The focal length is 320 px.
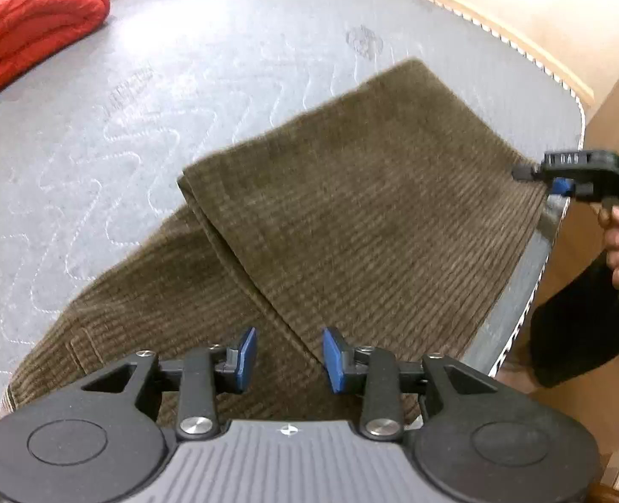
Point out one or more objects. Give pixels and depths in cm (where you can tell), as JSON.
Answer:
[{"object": "grey quilted mattress", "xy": [130, 100], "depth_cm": 31.2}, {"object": "red folded blanket", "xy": [16, 29]}]

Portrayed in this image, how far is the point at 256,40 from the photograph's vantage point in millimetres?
398

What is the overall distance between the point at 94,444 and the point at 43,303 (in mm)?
220

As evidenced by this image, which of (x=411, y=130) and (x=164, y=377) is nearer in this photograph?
(x=164, y=377)

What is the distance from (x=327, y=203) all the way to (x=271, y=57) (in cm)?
27.3

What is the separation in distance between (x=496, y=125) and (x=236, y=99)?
0.334m

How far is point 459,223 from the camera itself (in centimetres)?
24.2

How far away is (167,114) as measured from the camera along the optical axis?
11.75 inches

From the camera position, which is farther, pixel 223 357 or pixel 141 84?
pixel 141 84

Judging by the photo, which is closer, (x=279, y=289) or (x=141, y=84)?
(x=279, y=289)

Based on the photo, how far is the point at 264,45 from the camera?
0.390 meters

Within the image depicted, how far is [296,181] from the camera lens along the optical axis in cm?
24.1

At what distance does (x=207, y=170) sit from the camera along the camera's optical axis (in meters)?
0.227

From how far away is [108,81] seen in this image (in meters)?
0.336

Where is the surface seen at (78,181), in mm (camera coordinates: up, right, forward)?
(71, -224, 247)

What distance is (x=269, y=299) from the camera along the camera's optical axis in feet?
0.642

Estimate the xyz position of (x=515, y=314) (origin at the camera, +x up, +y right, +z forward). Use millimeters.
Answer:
(-50, 171, 221)

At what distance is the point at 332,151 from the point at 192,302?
0.164 m
